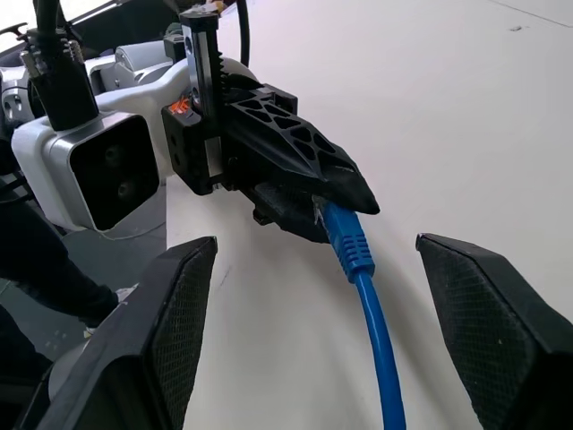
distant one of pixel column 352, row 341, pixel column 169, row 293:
pixel column 352, row 341
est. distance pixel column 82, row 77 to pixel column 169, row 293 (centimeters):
11.4
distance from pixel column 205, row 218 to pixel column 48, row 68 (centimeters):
16.8
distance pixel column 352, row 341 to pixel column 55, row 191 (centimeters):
15.5
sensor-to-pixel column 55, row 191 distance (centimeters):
13.9
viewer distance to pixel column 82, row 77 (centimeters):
13.7
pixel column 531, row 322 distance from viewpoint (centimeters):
5.9
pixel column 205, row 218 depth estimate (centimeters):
28.5
